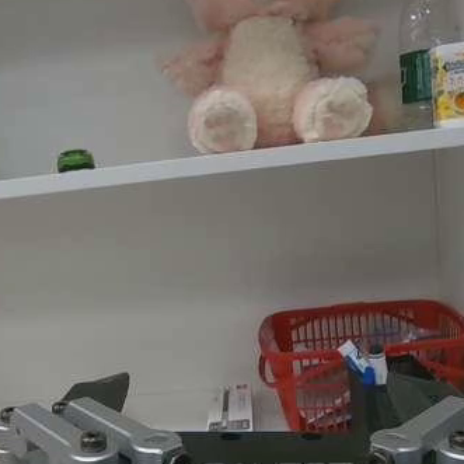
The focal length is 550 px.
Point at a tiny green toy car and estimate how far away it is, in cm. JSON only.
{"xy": [73, 161], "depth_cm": 59.4}
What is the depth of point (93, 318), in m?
0.837
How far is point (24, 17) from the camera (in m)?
0.761
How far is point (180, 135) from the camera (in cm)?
77.2
